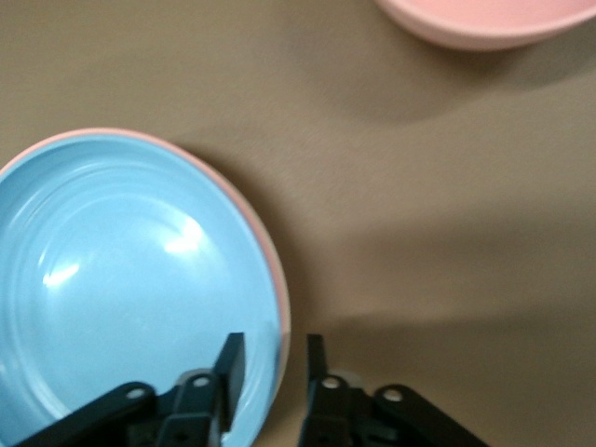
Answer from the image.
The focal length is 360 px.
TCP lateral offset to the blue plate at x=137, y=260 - Left 8.5 cm.
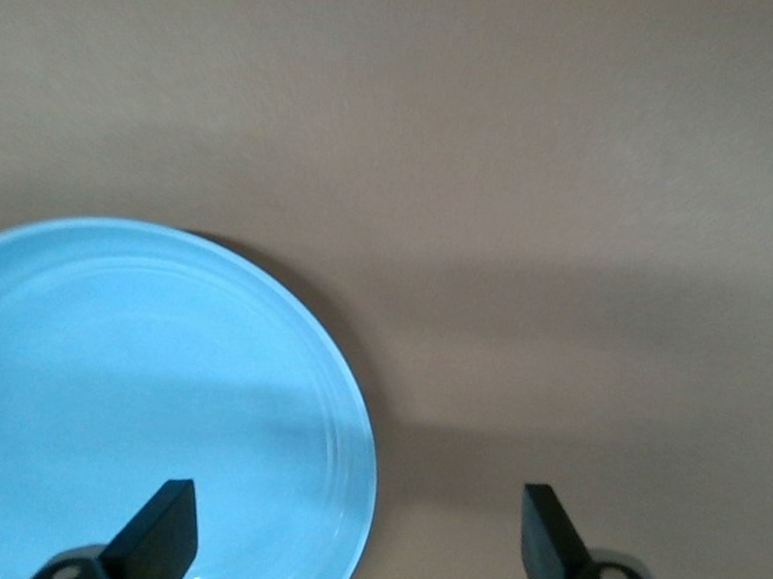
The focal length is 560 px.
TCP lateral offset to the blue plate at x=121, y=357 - Left 10.3 cm.
